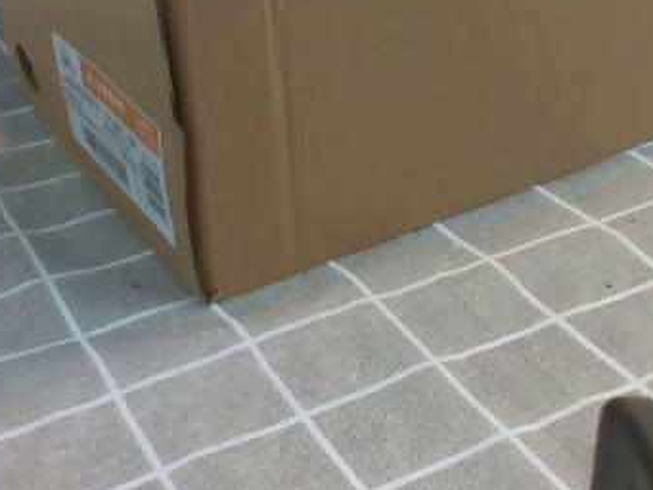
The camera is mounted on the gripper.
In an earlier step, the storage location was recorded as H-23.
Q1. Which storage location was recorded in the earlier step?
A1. H-23

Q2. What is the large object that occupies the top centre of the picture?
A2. A cardboard box

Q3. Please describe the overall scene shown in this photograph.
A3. A brown cardboard box rests on a grey surface marked with a grid of white lines. A label with white and orange areas is attached to one side of the box. Part of a dark object is visible at the lower right edge of the picture.

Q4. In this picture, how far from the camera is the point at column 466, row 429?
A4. 35.6cm

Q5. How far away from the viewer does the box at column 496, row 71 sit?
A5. 43.2cm

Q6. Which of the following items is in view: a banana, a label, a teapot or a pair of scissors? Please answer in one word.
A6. Label

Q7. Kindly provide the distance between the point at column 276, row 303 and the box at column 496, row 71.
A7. 11.7cm

